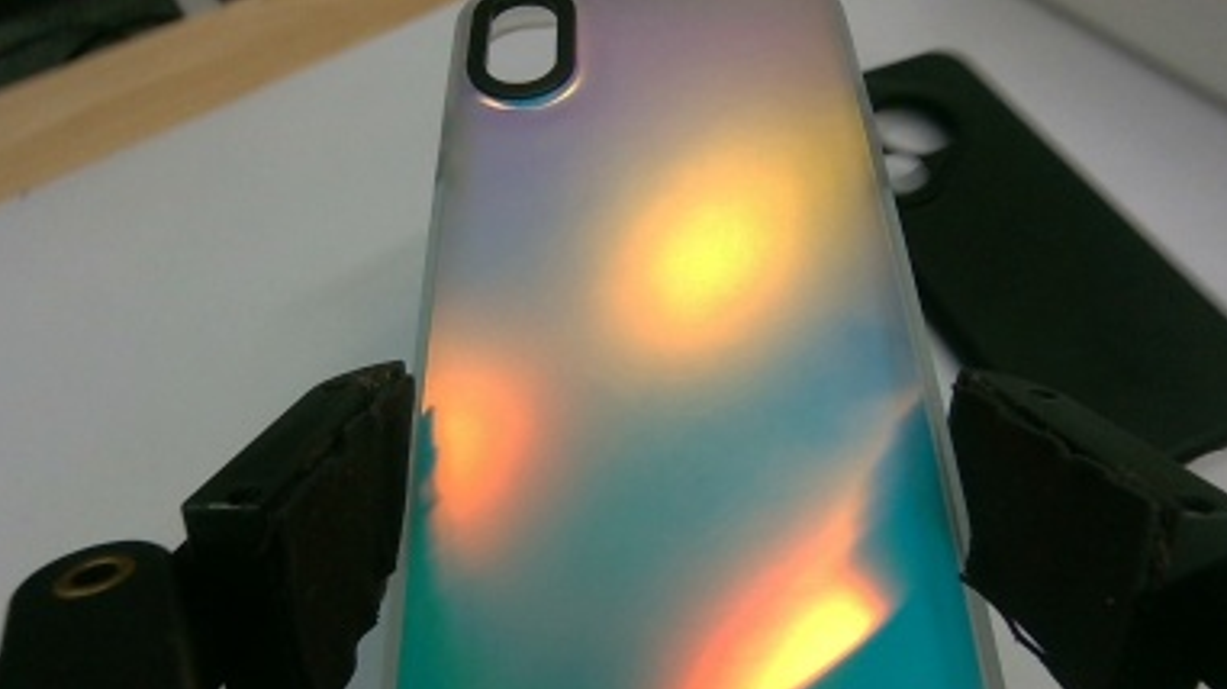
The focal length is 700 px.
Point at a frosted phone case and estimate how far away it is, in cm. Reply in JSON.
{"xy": [684, 600], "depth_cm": 7.9}
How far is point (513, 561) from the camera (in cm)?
8.1
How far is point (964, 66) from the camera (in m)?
0.251
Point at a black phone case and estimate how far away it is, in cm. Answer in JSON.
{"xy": [1064, 310], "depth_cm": 20.1}
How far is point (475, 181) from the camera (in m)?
0.102
